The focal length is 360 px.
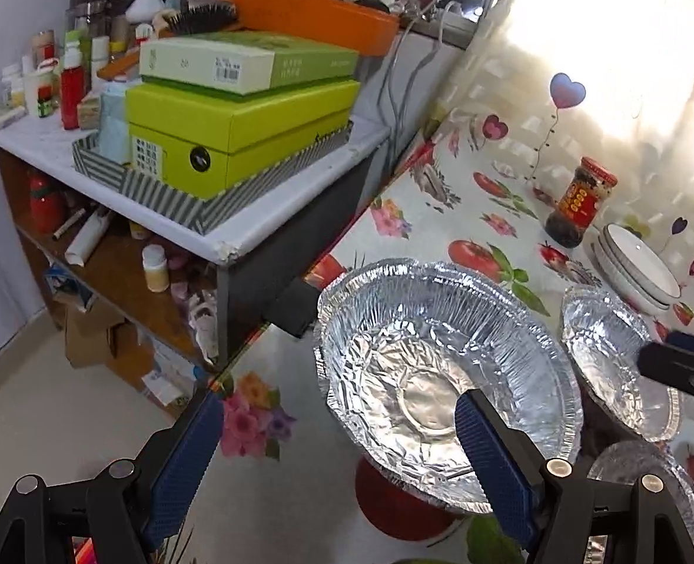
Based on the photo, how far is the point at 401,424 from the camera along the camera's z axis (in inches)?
8.45

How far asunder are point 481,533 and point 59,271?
34.44 inches

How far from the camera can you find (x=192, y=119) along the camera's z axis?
269mm

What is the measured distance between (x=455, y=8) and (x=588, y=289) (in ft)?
1.78

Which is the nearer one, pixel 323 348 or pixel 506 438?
pixel 506 438

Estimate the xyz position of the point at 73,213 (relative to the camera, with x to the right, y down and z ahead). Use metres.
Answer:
(-0.624, -0.166, 0.646)

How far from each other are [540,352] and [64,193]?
89.1 centimetres

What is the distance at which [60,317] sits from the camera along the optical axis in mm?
797

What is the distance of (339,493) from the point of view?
174 mm

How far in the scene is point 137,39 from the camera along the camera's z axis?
1.392 ft

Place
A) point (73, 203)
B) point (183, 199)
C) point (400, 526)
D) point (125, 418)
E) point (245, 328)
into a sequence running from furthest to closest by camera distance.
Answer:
point (125, 418)
point (73, 203)
point (245, 328)
point (183, 199)
point (400, 526)

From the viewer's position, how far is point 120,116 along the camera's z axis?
0.964 ft

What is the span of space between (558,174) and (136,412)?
3.529 ft

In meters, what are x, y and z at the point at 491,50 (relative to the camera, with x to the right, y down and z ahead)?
(0.250, -0.400, 0.496)

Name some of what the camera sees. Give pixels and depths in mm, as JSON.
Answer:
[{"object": "orange tray", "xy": [309, 15], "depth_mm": 411}]

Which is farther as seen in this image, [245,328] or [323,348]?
[245,328]

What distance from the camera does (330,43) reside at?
0.43 m

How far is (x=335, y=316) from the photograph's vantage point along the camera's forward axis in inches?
8.52
